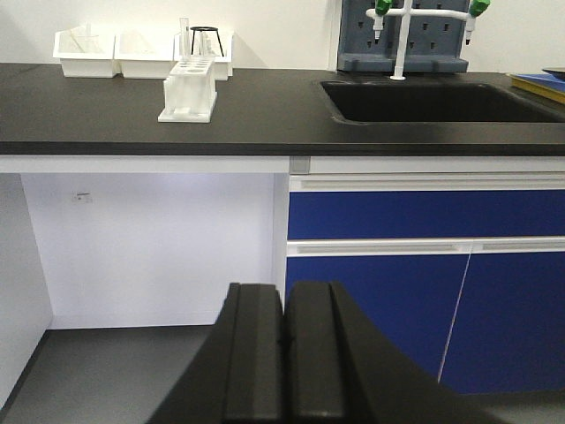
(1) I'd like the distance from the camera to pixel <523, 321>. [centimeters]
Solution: It's roughly 101.1 cm from the lens.
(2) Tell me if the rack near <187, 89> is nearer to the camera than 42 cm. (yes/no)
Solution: No.
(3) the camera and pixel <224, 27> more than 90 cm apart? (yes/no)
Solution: Yes.
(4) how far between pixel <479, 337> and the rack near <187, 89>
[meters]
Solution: My estimate is 0.852 m.
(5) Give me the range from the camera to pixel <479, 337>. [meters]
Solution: Roughly 1.020 m.
